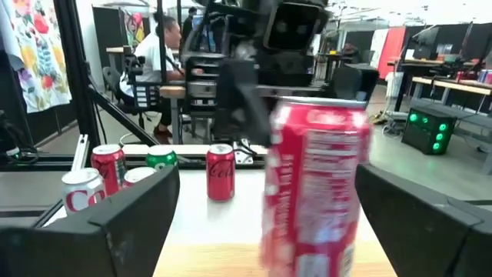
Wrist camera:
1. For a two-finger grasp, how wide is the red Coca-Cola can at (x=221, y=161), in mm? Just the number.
62
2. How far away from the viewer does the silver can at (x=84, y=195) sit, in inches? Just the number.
16.4
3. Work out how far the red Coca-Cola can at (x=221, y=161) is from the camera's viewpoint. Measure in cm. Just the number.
54.9
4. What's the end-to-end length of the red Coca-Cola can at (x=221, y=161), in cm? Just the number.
13.1
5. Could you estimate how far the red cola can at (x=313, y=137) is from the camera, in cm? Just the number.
12.1
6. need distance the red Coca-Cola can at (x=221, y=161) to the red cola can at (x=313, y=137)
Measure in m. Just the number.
0.439
